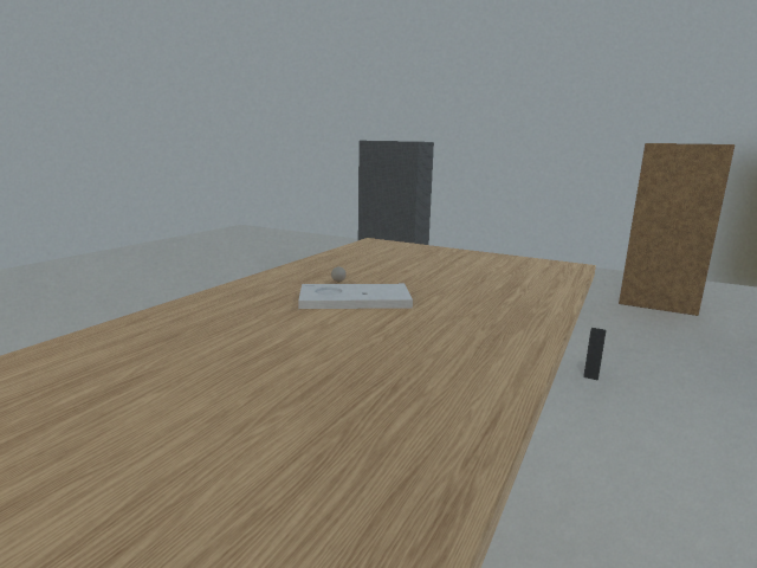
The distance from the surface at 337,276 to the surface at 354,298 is 150 mm.
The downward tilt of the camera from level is 16°.
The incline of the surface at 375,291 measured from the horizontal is 0°.
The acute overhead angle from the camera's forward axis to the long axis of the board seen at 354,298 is 84°.
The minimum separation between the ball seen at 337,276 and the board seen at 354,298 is 55 mm.
